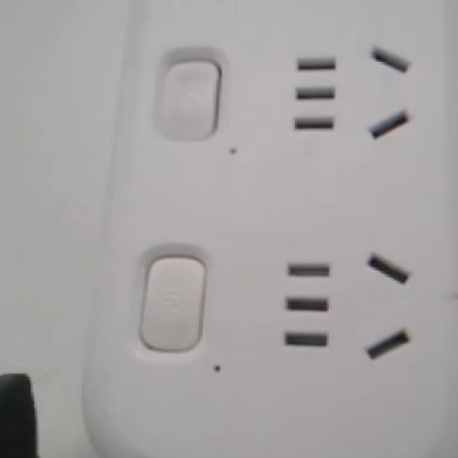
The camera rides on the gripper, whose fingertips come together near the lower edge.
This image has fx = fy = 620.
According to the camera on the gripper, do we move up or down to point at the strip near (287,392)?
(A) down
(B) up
B
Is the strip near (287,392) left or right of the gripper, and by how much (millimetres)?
right 1 millimeter
